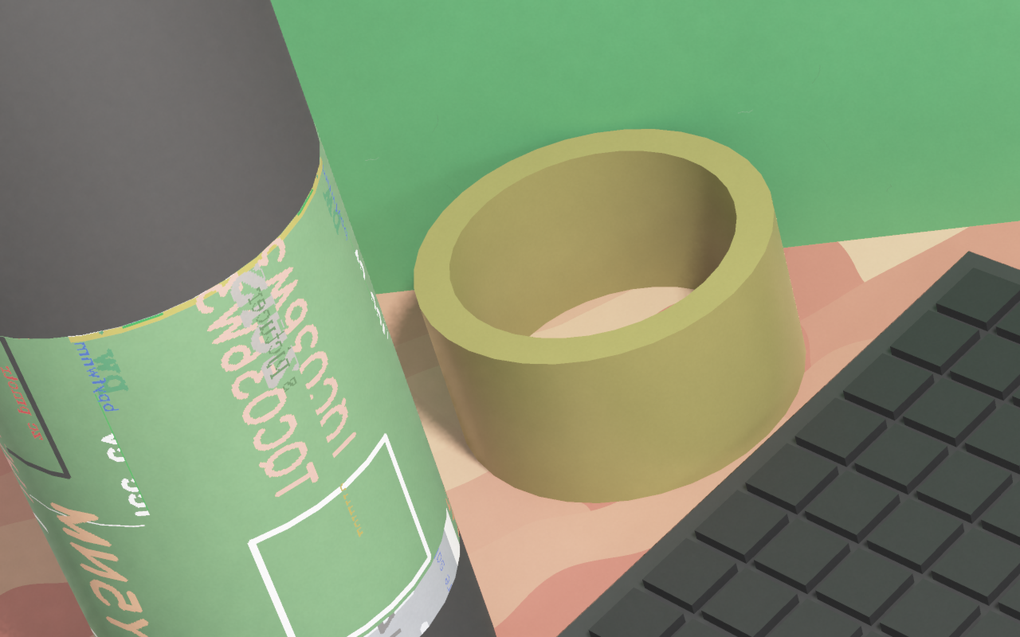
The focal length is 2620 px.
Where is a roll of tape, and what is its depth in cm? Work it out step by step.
Location: (634, 378)
Opposite edges: (442, 373), (785, 259)
Apparent size = sqrt((785 - 442)^2 + (373 - 259)^2) = 361 px
True size: about 9.2 cm
Distance = focal length * true size / apparent size = 2620 * 9.2 / 361 = 66.8 cm
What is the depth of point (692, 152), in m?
0.694
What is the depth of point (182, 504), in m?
0.542
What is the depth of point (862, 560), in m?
0.608
